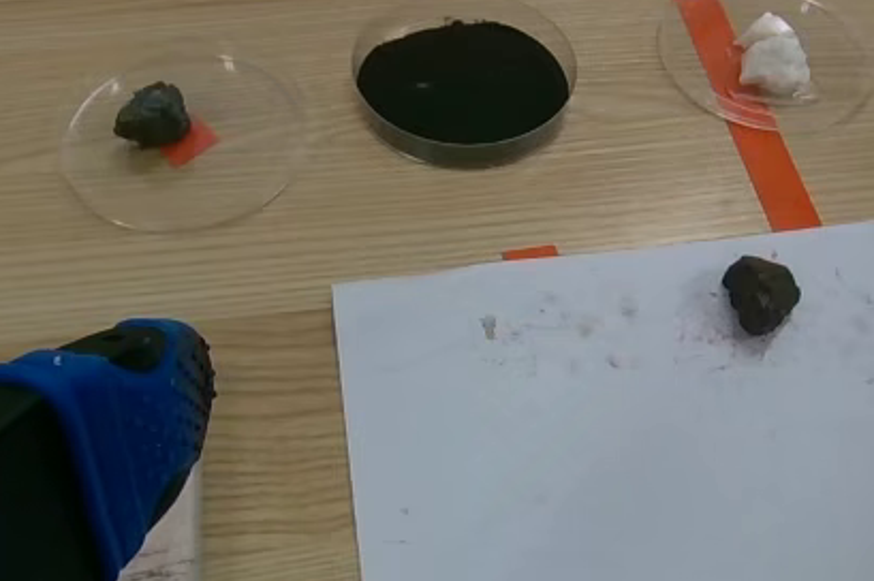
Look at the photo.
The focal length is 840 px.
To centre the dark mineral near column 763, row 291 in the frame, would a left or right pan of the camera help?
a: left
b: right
b
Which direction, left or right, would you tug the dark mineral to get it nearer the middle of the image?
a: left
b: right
a
